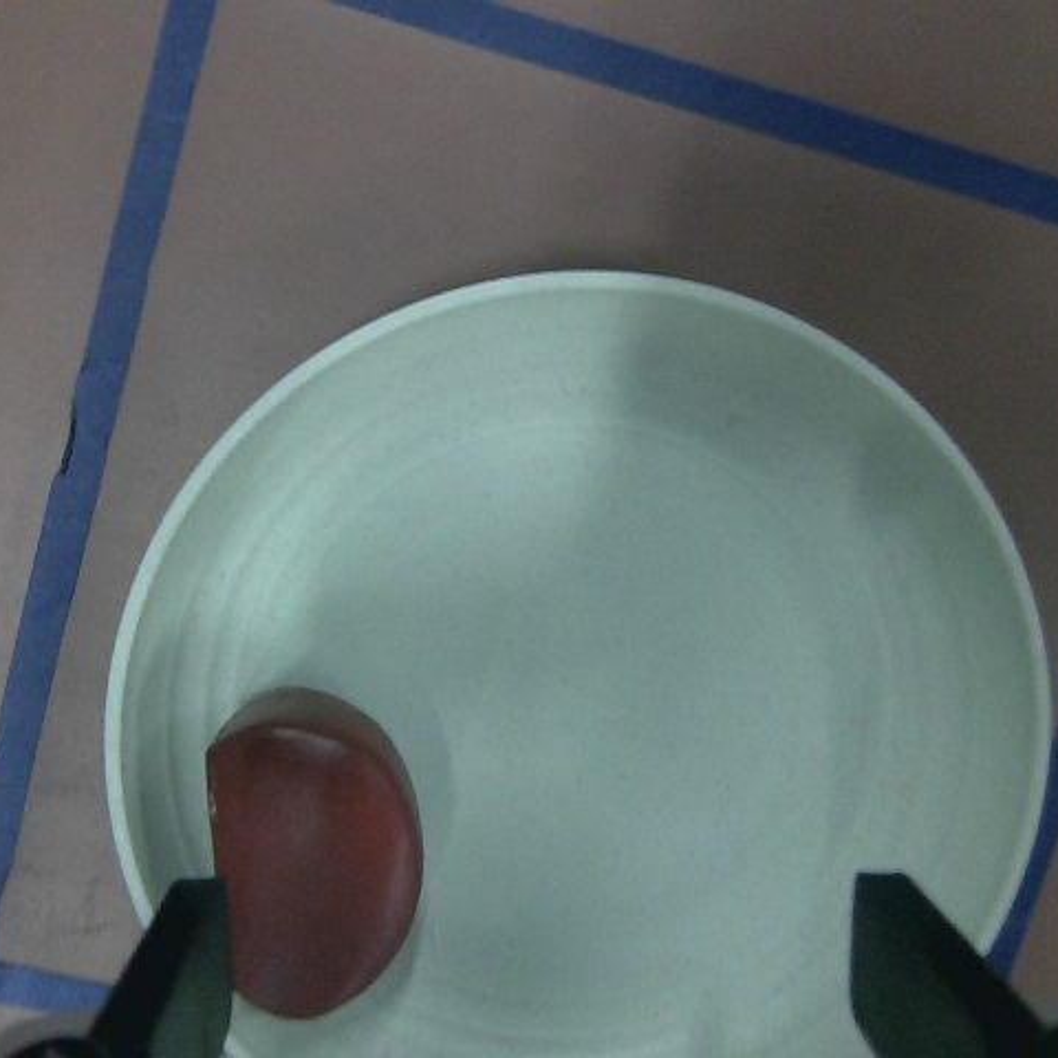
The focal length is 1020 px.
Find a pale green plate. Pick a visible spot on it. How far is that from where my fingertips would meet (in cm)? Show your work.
Where the fingertips would meet: at (532, 898), depth ≈ 16.0 cm
Pale green plate: at (675, 605), depth ≈ 23.5 cm
Ahead = object depth - fingertip depth = 23.5 - 16.0 = 7.5 cm
Right of the fingertips ≈ 3.9 cm
Down from the fingertips ≈ -4.1 cm
Total distance = √(ahead² + right² + down²) = √(7.5² + 3.9² + (-4.1)²) = 9.4 cm
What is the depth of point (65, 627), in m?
0.233
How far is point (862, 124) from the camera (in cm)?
22.6
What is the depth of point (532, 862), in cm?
24.1
